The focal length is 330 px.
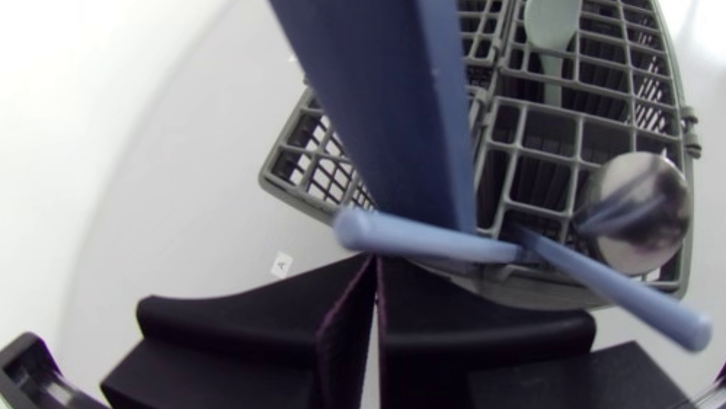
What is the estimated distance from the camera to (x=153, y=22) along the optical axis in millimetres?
395

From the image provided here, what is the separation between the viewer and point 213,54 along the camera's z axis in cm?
42.9

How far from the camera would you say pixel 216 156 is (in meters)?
0.322

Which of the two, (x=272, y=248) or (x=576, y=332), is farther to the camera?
(x=272, y=248)

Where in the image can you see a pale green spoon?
[552,12]

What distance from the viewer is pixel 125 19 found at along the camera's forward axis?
350mm

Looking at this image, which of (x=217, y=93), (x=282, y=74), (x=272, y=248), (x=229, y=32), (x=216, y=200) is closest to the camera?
(x=272, y=248)

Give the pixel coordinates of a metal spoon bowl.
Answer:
[639,208]

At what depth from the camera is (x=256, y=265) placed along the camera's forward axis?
0.251 m

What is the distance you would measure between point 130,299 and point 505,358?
395 mm

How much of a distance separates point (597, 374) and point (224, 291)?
0.269 metres

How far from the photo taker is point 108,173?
16.13 inches

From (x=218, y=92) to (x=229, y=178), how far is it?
0.145m

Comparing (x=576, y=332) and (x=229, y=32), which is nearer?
(x=576, y=332)

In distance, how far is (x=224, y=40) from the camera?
1.423 feet

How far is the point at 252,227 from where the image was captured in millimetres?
267

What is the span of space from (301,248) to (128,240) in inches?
10.31

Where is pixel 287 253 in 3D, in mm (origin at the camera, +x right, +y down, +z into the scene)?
(-58, 38, 245)

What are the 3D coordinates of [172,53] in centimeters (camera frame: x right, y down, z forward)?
(-33.0, -24.3, 44.9)
